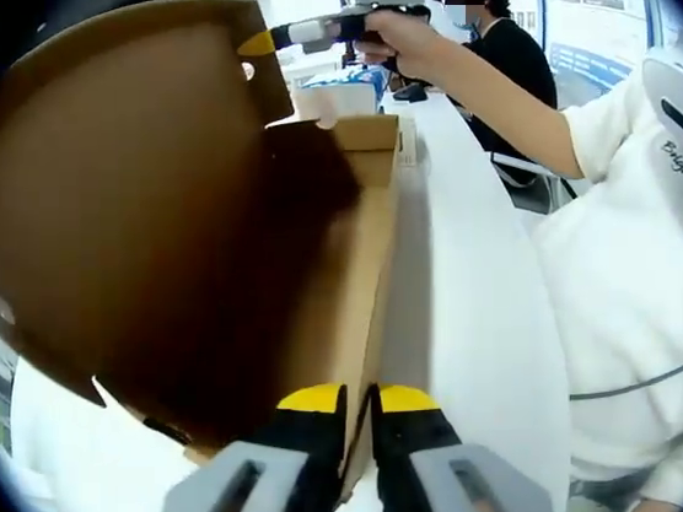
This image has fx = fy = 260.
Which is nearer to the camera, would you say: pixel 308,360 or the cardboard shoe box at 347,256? pixel 308,360
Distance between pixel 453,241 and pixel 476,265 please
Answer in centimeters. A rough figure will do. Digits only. 3
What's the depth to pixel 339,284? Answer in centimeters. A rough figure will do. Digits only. 21
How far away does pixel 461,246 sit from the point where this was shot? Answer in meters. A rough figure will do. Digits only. 0.23
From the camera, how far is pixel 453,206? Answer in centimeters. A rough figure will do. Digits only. 26
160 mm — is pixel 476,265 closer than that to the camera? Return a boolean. False
